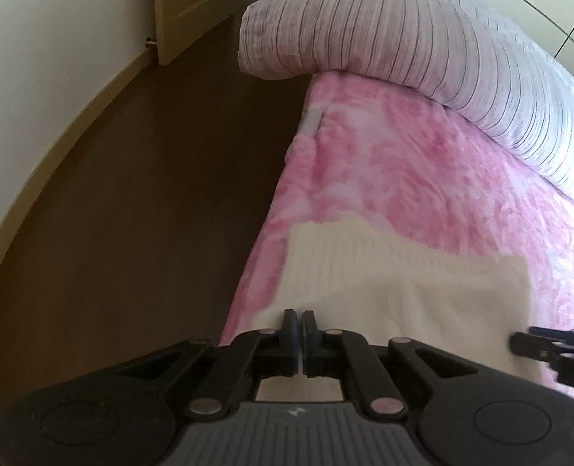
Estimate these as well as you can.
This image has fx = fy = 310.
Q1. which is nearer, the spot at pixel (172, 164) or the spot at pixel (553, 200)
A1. The spot at pixel (553, 200)

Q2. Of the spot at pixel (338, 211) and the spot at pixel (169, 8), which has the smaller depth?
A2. The spot at pixel (338, 211)

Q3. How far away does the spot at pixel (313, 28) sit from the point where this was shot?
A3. Roughly 0.32 meters

